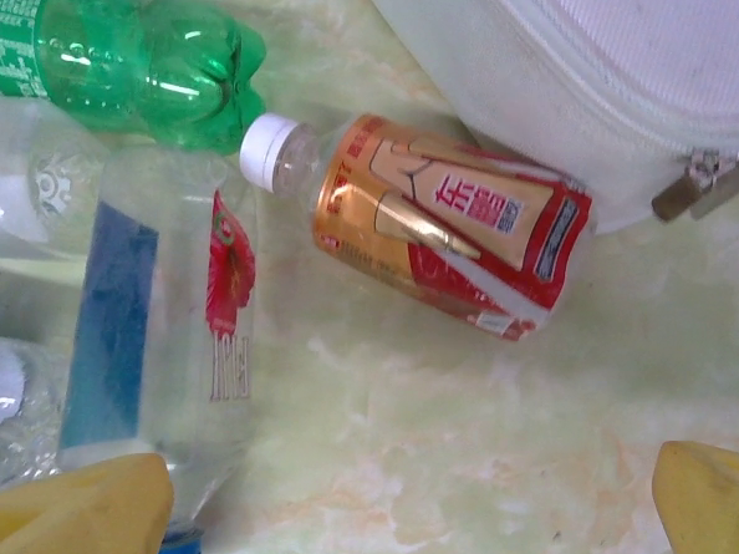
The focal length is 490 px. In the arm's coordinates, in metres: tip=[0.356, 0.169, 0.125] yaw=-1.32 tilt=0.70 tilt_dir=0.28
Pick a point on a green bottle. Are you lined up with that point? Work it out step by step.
Green bottle: at (162, 69)
Going straight down, the gripper lands at: (418, 441)
Gap right in the image ≈ -0.093 m
Gap up in the image ≈ 0.138 m
Image right, in the arm's axes = (cos(yaw), sin(yaw)) = (cos(-1.32), sin(-1.32)) = (0.248, -0.969)
Image up, in the arm's axes = (-sin(yaw), cos(yaw)) = (0.969, 0.248)
Move = gap right × image right + gap up × image up = -0.093 × (0.248, -0.969) + 0.138 × (0.969, 0.248) = (0.111, 0.124) m
Target = tip + move = (0.356, 0.169) + (0.111, 0.124) = (0.467, 0.293) m
Length of the move = √(0.111² + 0.124²) = 0.166 m
Lined up (within 0.02 m)? 0.166 ≥ 0.02, so no
